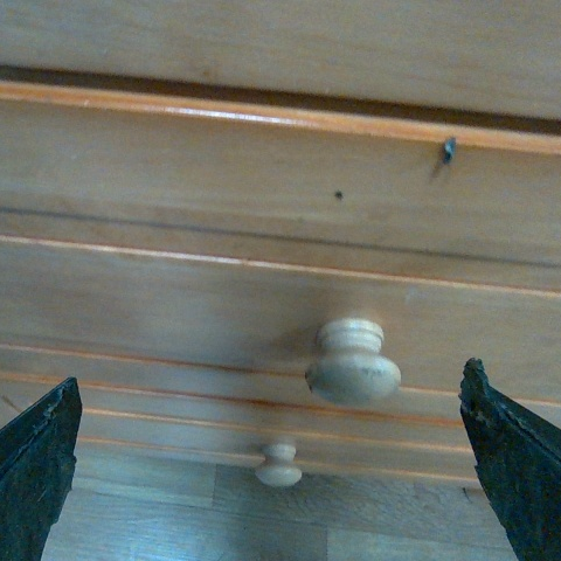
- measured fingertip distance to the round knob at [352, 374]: 0.03 m.
